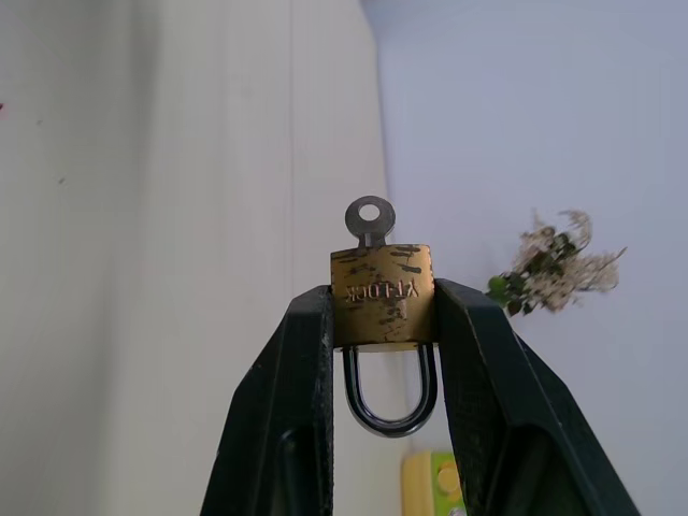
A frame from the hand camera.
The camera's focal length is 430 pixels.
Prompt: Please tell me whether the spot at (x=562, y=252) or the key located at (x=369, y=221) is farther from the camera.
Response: The spot at (x=562, y=252)

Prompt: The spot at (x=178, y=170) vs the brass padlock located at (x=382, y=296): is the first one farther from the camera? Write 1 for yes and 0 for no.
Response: 1

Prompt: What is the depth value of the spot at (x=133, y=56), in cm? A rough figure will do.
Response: 21 cm

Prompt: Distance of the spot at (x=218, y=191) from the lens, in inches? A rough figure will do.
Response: 10 in

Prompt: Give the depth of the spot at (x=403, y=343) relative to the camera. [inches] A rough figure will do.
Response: 4 in

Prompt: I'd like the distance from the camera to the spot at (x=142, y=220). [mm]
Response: 197 mm

